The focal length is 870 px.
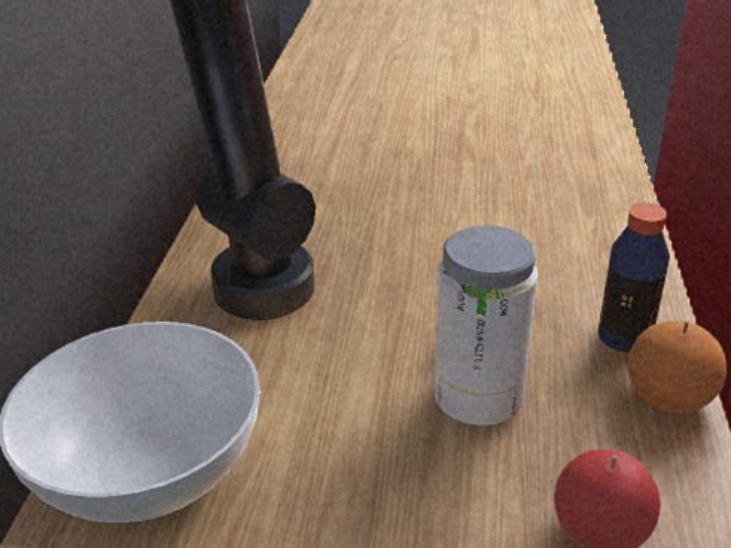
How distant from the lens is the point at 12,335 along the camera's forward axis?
1.01m

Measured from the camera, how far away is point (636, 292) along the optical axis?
0.73 metres

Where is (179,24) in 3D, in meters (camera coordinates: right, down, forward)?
(-0.142, -0.191, 0.668)

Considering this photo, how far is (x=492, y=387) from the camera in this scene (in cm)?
66.5

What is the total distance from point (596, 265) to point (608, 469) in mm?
348

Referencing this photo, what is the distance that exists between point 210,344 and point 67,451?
0.13 metres

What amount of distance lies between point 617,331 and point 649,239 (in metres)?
0.09

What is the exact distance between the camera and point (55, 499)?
1.857 ft

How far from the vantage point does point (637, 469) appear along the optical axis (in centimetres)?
57.1

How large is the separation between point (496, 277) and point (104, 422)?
0.33 metres

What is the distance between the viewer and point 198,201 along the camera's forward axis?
31.42 inches

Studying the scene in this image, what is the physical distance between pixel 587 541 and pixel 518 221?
452 mm

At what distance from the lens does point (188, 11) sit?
2.141 ft

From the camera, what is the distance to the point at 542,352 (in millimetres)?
768

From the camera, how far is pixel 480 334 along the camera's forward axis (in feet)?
2.09

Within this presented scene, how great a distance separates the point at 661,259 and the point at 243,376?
0.35 m

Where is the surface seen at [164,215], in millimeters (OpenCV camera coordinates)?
(-339, -100, 1487)

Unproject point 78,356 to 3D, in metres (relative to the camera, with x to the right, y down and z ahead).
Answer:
(-0.222, 0.064, 0.684)
